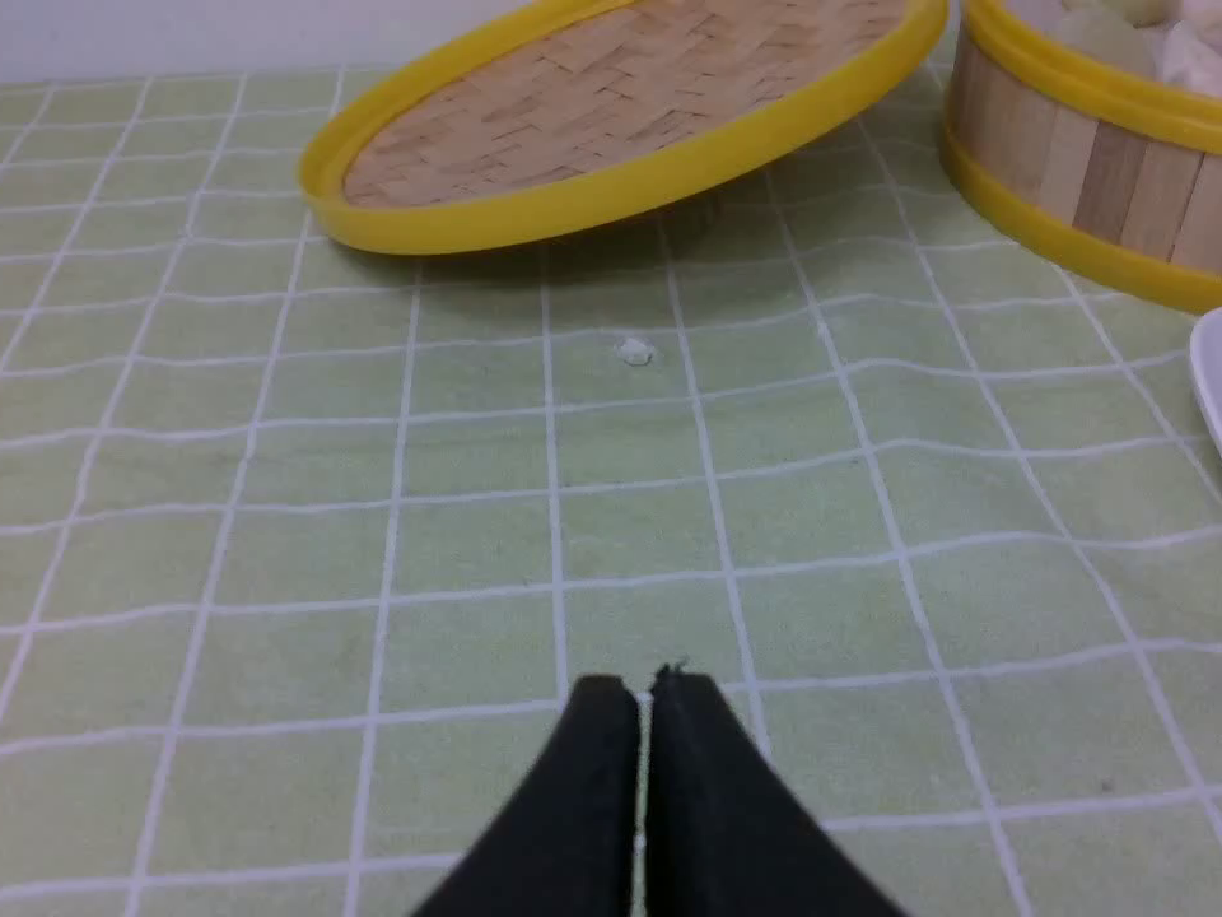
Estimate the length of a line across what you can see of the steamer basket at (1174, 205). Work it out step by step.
Real span ≈ 6.9 cm
Edges: (1145, 297), (1211, 97)
Span in the image = √((1211 - 1145)² + (297 - 97)²) = 211 px
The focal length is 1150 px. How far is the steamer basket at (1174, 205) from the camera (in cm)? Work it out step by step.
Depth = focal length · real span / span in the image = 1150 · 6.9 / 211 = 37.6 cm
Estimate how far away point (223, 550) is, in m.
0.330
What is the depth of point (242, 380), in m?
0.390
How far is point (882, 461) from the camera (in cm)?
34.5
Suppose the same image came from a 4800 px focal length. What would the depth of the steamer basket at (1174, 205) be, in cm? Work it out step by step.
Depth = focal length · real span / span in the image = 4800 · 6.9 / 211 = 157.0 cm
